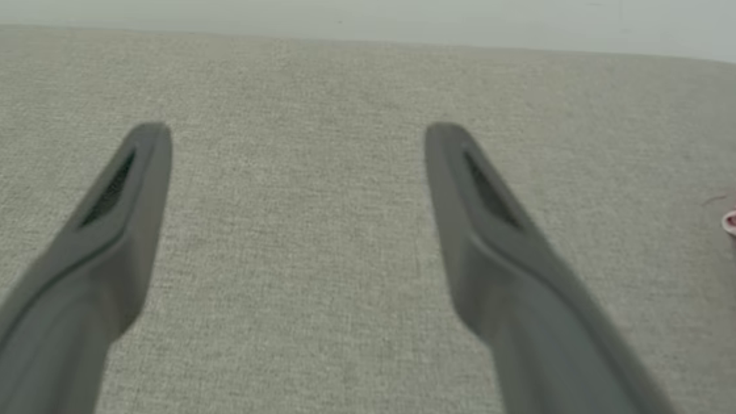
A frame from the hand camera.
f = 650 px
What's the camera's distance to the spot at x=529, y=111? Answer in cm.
Somewhere near 41.6 centimetres.

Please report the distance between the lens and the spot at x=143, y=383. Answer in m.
I'd estimate 0.253 metres.

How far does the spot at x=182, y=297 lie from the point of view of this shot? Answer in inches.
I'd estimate 11.1 inches.

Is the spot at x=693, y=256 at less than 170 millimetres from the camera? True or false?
False

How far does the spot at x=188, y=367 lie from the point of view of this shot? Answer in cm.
26.0 centimetres.

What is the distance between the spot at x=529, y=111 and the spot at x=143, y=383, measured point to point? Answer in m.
Just about 0.280 metres.

